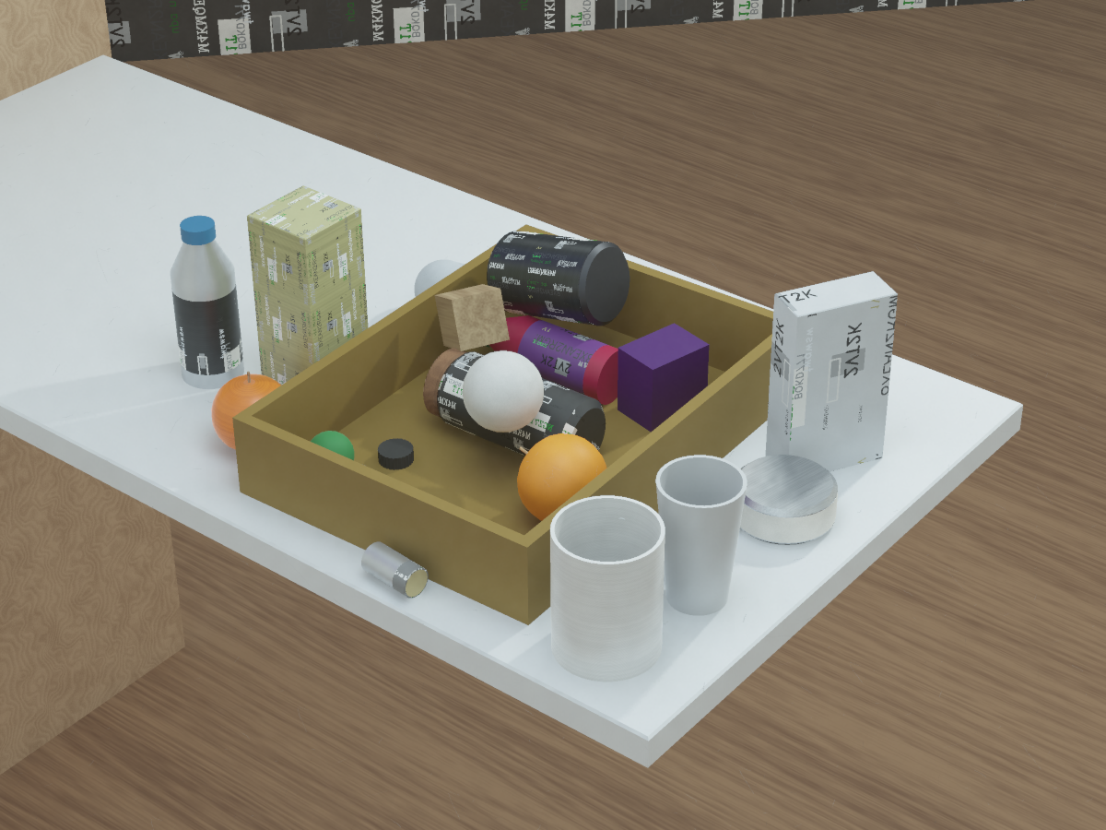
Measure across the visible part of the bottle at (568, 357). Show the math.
Actual size ≈ 10.8 cm
Edges: (508, 332), (617, 379)
Size in the image = √((617 - 508)² + (379 - 332)²) = 119 px
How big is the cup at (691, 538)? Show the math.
Actual size ≈ 12.2 cm
Edges: (680, 611), (705, 455)
Size in the image = √((705 - 680)² + (611 - 455)²) = 158 px
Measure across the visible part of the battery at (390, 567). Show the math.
Actual size ≈ 5.5 cm
Edges: (365, 552), (424, 588)
Size in the image = √((424 - 365)² + (588 - 552)²) = 69 px
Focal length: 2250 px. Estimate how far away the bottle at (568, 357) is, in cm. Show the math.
Distance from the camera = focal length × actual size / size in the image = 2250 × 10.8 / 119 = 204.2 cm
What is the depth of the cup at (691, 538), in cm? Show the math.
Distance from the camera = focal length × actual size / size in the image = 2250 × 12.2 / 158 = 173.7 cm
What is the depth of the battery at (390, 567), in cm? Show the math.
Distance from the camera = focal length × actual size / size in the image = 2250 × 5.5 / 69 = 179.3 cm
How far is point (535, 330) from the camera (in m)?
1.986
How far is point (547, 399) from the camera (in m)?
1.865
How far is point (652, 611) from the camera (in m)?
1.653
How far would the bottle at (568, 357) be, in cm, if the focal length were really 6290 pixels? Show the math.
Distance from the camera = focal length × actual size / size in the image = 6290 × 10.8 / 119 = 570.9 cm
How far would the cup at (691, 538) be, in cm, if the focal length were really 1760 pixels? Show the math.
Distance from the camera = focal length × actual size / size in the image = 1760 × 12.2 / 158 = 135.9 cm
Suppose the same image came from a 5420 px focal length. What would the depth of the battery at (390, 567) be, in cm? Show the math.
Distance from the camera = focal length × actual size / size in the image = 5420 × 5.5 / 69 = 432.0 cm
